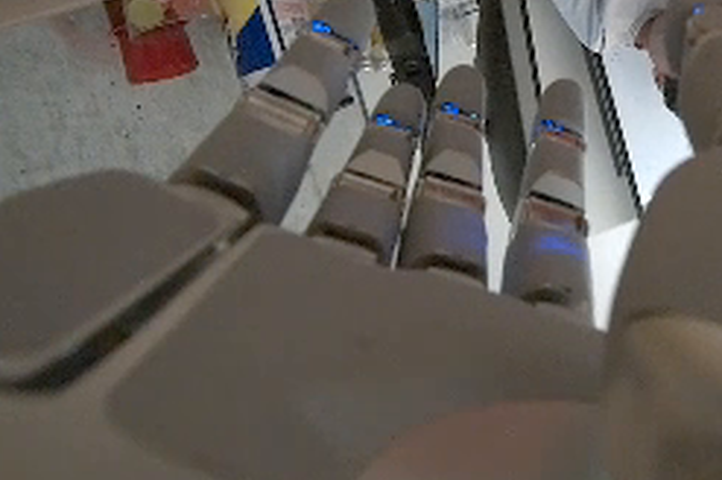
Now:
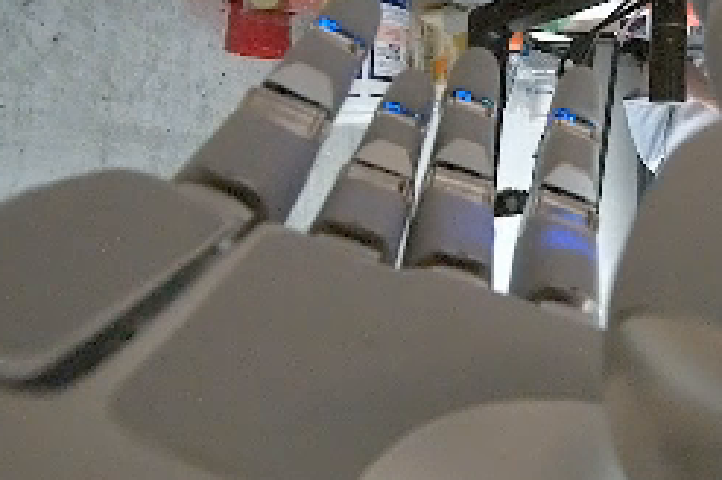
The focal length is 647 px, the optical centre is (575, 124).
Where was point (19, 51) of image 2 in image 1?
out of view
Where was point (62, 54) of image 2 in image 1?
out of view
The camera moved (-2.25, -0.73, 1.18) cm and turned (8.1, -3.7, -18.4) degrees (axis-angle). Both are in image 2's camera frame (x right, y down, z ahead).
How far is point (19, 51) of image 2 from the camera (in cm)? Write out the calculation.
In image 1: out of view, so can't triangulate
Depth ≈ 51.1 cm
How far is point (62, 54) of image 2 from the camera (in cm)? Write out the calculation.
In image 1: out of view, so can't triangulate
Depth ≈ 55.9 cm
